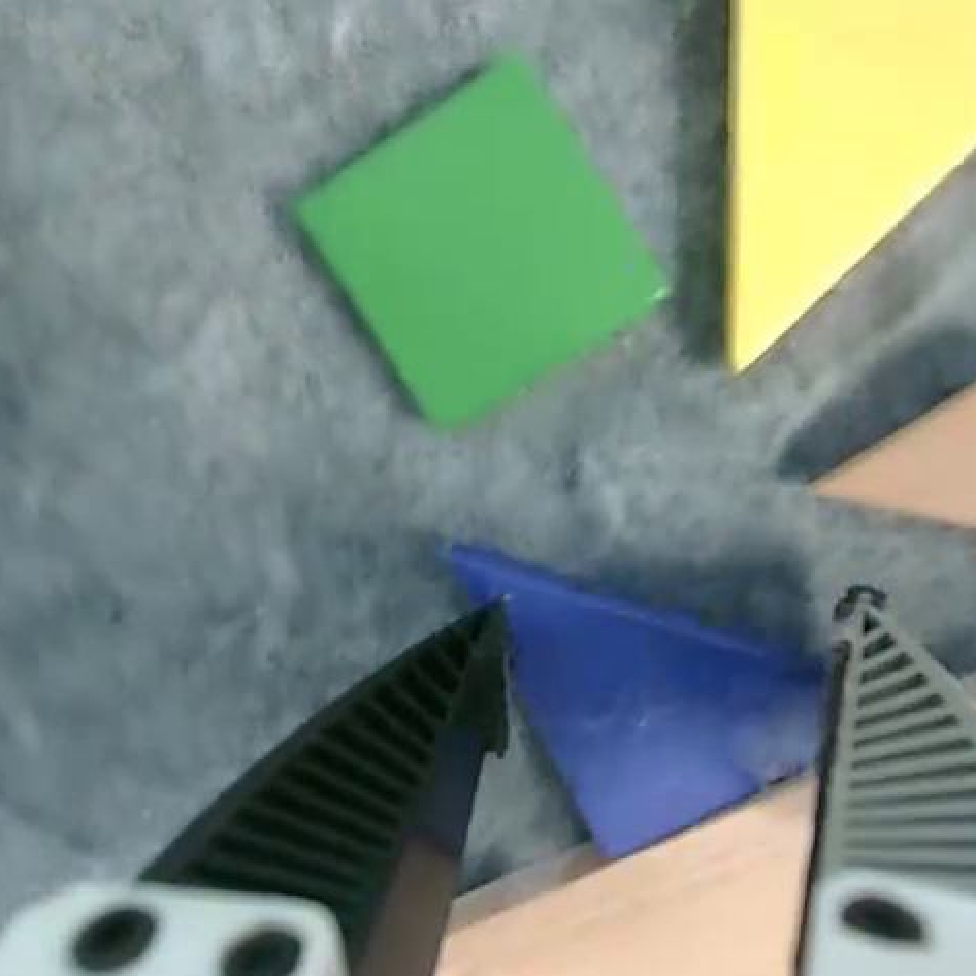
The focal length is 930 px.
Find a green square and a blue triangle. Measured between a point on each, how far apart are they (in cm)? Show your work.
Green square: pixel (477, 238), depth ≈ 11.8 cm
Blue triangle: pixel (665, 717), depth ≈ 12.9 cm
Difference in the image plane ≈ 6.8 cm
Depth difference = 12.9 − 11.8 = 1.1 cm
Total distance = √(difference in the image plane² + depth difference²) = √(6.8² + 1.1²) = 6.9 cm
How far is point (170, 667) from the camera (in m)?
0.14
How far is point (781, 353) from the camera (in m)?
0.13
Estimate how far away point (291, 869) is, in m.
0.09
